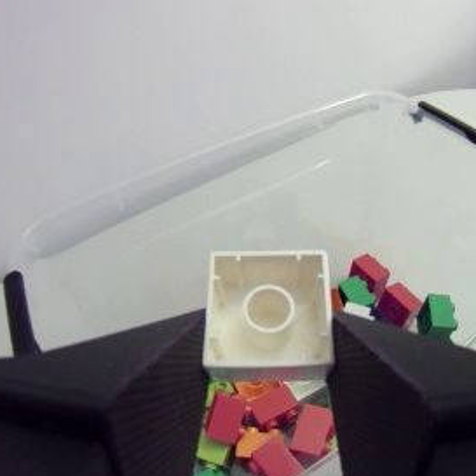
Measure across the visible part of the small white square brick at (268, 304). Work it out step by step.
Real size ~ 2.9 cm
Endpoints: (268, 251), (268, 368)
Apparent size = 368 - 251 = 117 px
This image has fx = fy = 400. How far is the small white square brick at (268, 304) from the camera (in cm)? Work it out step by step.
Depth = focal length * real size / apparent size = 400 * 2.9 / 117 = 9.9 cm
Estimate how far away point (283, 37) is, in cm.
48.0
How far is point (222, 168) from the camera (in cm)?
24.1
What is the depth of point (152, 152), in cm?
45.6
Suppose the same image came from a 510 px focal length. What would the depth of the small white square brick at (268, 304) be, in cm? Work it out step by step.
Depth = focal length * real size / apparent size = 510 * 2.9 / 117 = 12.6 cm
